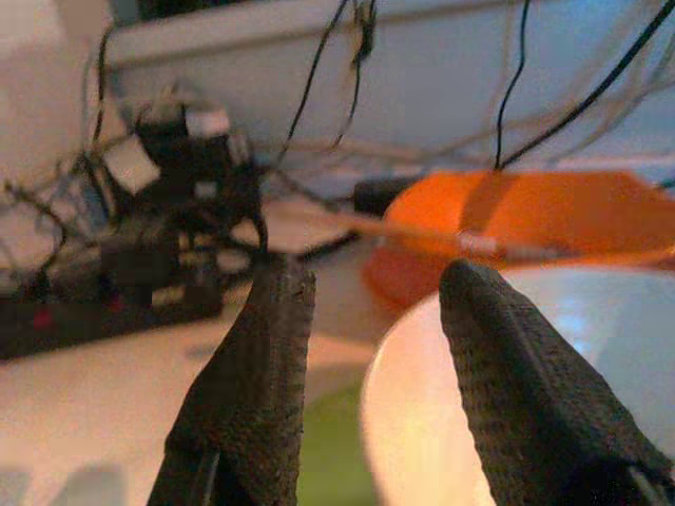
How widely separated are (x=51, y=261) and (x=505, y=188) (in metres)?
0.538

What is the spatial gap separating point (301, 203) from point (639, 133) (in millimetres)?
397

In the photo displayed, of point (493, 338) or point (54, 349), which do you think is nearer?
point (493, 338)

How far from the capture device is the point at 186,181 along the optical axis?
0.515m

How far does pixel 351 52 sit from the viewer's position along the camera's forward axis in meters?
0.486

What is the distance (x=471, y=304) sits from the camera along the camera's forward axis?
8.2 centimetres

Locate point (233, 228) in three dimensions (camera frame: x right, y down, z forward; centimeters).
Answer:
(-11.6, -3.3, 48.8)

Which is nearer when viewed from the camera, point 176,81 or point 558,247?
point 558,247

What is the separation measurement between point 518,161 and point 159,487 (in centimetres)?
50.7

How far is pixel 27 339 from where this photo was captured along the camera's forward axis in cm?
34.4

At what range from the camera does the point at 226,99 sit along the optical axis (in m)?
0.578

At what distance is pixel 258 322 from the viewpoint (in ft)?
0.243

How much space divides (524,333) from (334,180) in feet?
1.653

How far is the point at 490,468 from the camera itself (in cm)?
7.1

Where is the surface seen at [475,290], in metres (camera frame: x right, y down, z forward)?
(0.028, 0.007, 0.083)

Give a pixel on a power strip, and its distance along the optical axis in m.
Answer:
(107,295), 0.348 m

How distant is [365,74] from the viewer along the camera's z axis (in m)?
0.494

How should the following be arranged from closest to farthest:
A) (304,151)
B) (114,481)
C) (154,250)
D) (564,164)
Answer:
1. (114,481)
2. (154,250)
3. (564,164)
4. (304,151)
